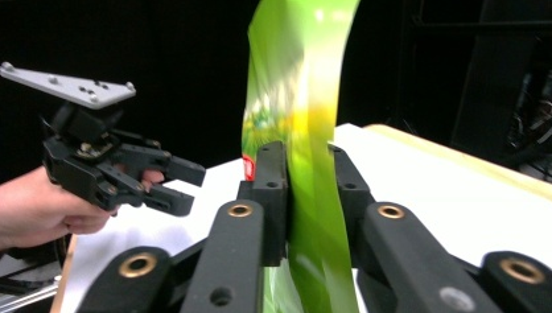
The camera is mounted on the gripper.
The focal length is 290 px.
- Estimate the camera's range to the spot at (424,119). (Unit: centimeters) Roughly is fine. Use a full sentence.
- Looking through the camera, the spot at (424,119) is about 137 cm away.
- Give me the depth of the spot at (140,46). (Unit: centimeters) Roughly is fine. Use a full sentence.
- Along the camera's viewing axis, the spot at (140,46) is 94 cm out.
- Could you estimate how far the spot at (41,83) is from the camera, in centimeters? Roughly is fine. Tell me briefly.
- The spot at (41,83) sits 22 cm from the camera.
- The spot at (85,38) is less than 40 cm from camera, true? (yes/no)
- no
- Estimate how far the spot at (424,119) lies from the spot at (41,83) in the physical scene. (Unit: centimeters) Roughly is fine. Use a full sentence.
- The direct distance between the spot at (41,83) and the spot at (424,119) works out to 146 cm.
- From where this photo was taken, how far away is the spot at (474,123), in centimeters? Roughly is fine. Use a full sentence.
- The camera is separated from the spot at (474,123) by 122 cm.
